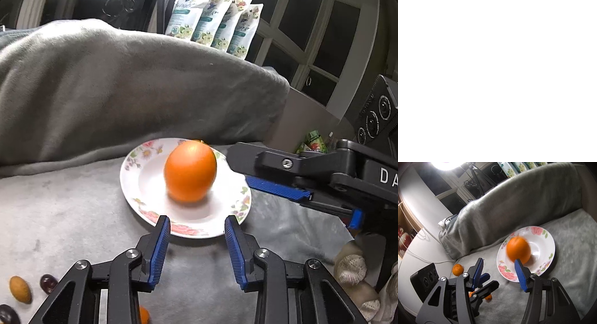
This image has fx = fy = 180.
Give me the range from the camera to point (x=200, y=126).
~33.5 centimetres

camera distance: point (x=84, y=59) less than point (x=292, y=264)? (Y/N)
N

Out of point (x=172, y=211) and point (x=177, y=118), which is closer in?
point (x=172, y=211)

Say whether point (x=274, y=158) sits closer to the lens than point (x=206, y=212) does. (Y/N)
Y

